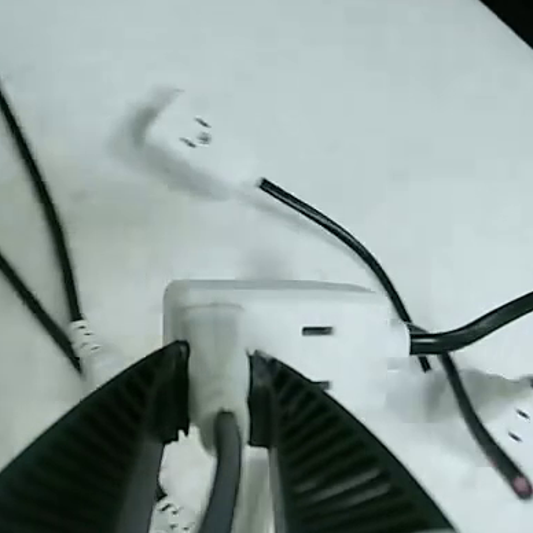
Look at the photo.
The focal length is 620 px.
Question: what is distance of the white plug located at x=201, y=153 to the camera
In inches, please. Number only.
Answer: 11.7

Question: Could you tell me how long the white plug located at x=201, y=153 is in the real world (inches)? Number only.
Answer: 2.0

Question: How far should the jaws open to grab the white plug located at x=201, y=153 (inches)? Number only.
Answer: 1.4

